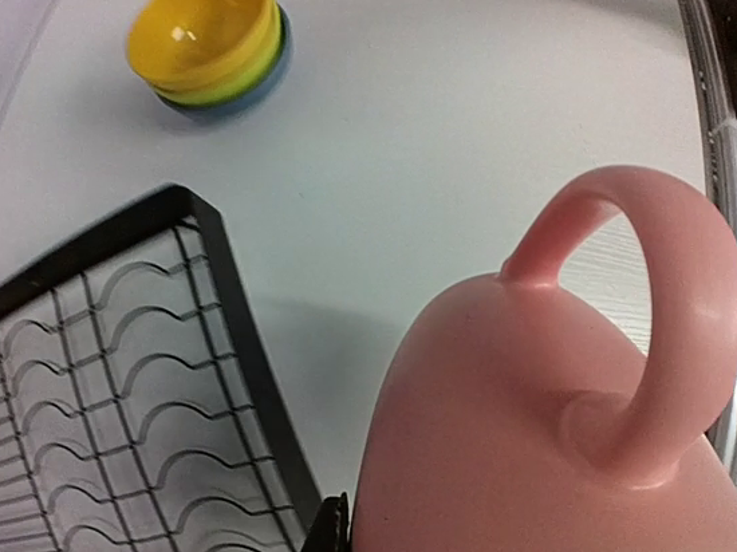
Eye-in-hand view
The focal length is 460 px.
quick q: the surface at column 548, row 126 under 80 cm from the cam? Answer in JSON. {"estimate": true}
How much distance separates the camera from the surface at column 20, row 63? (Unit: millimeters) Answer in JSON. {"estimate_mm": 379}
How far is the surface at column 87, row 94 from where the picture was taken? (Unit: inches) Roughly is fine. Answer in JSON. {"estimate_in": 14}
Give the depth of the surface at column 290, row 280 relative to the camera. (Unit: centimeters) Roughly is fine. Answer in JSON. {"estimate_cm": 31}
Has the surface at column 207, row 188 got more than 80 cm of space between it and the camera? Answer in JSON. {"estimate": false}
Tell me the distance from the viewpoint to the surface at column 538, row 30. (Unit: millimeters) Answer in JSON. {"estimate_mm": 319}
